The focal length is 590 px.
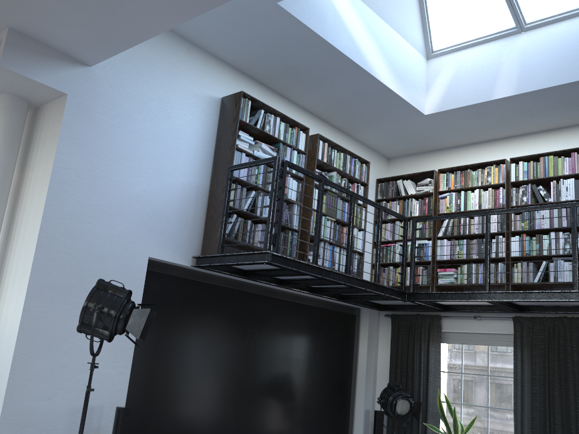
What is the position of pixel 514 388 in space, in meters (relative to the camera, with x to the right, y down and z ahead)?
(2.39, 1.82, 6.28)

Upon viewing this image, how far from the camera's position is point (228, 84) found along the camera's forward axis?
19.6 feet

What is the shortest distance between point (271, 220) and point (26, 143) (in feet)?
6.98

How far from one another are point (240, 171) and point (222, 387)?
2071 mm

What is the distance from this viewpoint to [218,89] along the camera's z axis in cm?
586

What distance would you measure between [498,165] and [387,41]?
2.04 m

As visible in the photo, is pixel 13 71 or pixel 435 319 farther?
pixel 435 319

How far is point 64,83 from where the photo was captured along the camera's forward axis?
4.63m

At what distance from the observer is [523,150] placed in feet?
22.7

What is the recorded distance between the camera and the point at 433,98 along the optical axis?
668 centimetres

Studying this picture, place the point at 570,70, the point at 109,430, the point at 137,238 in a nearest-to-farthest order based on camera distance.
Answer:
the point at 109,430 → the point at 137,238 → the point at 570,70

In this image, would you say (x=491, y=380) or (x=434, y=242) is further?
(x=434, y=242)

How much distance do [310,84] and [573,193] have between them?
9.81 ft

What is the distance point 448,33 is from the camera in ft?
21.5

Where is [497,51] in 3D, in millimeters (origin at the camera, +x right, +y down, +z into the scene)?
(2231, -1770, 6279)

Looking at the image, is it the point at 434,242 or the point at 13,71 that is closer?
the point at 13,71

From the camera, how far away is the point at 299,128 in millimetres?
6435

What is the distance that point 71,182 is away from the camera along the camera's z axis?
4.59m

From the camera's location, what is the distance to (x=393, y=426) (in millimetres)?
7057

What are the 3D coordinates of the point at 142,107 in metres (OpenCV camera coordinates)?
(-1.28, -0.96, 5.16)

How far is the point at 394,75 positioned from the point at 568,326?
3158mm

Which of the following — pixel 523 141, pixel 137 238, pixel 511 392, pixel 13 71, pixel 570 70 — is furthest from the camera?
pixel 523 141

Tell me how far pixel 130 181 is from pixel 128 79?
885 millimetres
